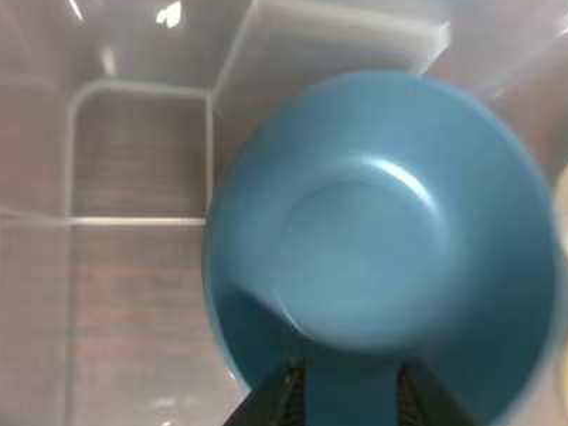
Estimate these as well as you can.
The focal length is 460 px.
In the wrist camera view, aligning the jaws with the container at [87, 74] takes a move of 5.1 inches to the left and 1.4 inches up.
